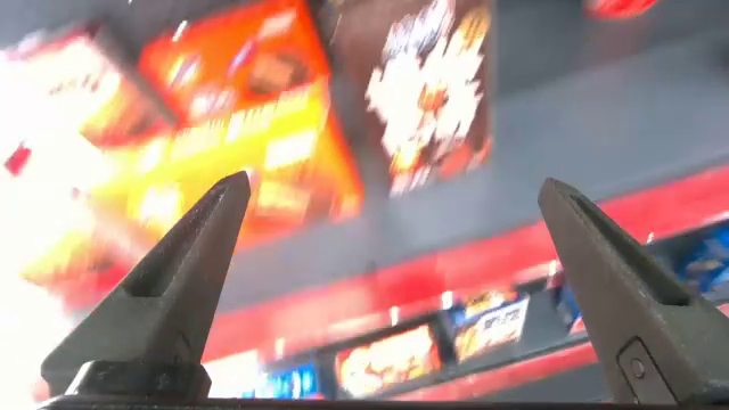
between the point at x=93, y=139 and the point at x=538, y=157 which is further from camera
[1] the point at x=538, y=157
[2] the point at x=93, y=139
2
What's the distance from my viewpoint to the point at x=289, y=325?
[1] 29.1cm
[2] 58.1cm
1
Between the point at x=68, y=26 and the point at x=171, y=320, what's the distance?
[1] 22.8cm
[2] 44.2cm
2
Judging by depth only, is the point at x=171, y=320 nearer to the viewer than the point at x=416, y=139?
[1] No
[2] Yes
2
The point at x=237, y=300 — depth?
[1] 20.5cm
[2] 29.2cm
2
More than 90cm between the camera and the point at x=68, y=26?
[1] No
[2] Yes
1
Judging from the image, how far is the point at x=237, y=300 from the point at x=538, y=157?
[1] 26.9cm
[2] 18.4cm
1
